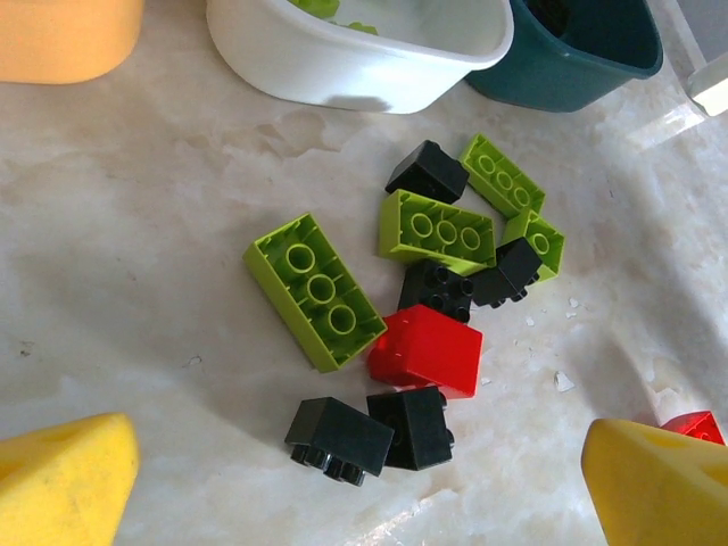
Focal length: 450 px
Shifting my gaze from the red lego at (425, 347) to the long lime brick at (294, 262) in this shot, do my eyes move right or left?
Answer:
left
A bar sliding in from the left side of the image would reach which one last, the red lego at (425, 347) or the long lime brick at (294, 262)?
Answer:
the red lego
